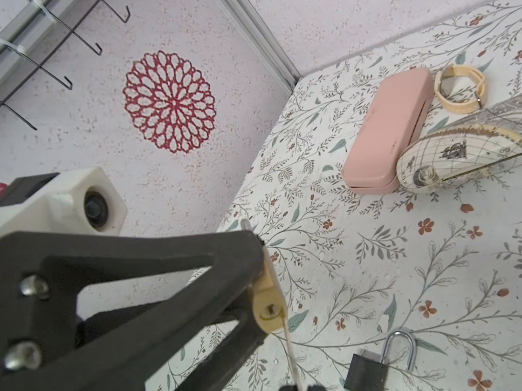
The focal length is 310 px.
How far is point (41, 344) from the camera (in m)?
0.078
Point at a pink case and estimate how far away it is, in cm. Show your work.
Pixel: (401, 102)
Edges: (364, 193), (414, 68)
Apparent size = sqrt((414 - 364)^2 + (193 - 68)^2) = 135 px
Real size ≈ 16.6 cm
Depth = focal length * real size / apparent size = 310 * 16.6 / 135 = 38.1 cm
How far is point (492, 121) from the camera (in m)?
0.275
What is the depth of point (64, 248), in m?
0.096
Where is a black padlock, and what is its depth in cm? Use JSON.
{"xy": [367, 374], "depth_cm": 26.1}
